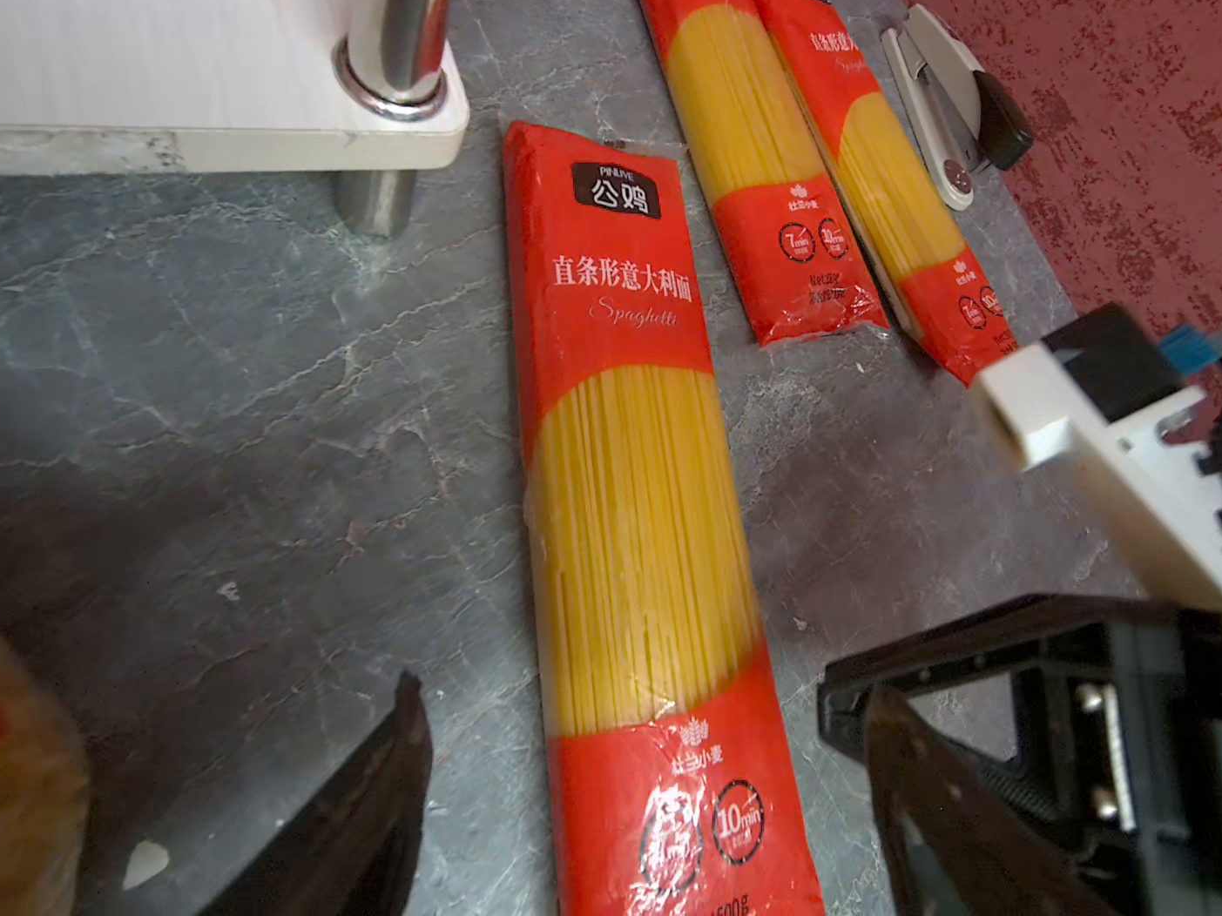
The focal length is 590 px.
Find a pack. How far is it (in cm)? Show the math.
Position in the image: (634, 505)
Edge pixels: (528, 531), (740, 513)
Span in the image = sqrt((740 - 528)**2 + (531 - 513)**2) = 213 px
Physical span ~ 7.9 cm
Distance = focal length * physical span / span in the image = 590 * 7.9 / 213 = 21.9 cm
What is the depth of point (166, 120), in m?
0.140
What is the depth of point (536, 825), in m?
0.182
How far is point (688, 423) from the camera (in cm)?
22.4
